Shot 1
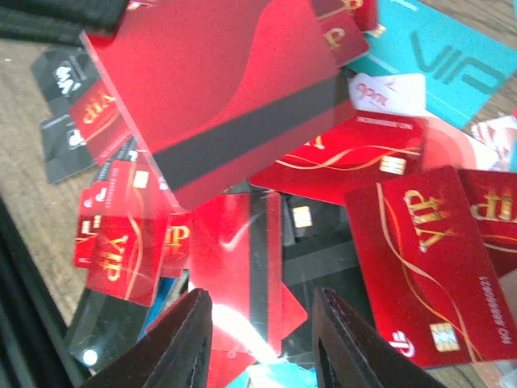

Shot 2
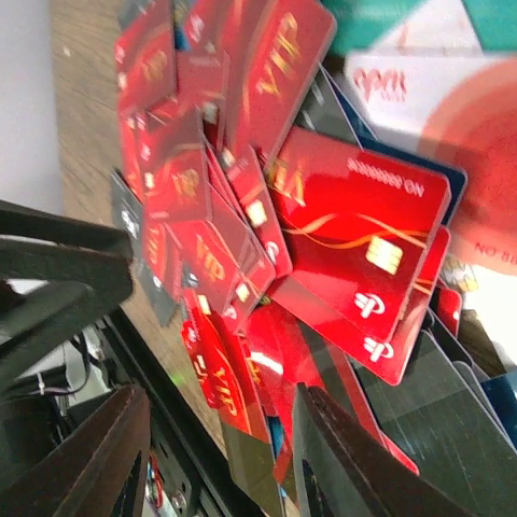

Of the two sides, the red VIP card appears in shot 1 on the right.
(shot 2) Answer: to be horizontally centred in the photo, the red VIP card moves left.
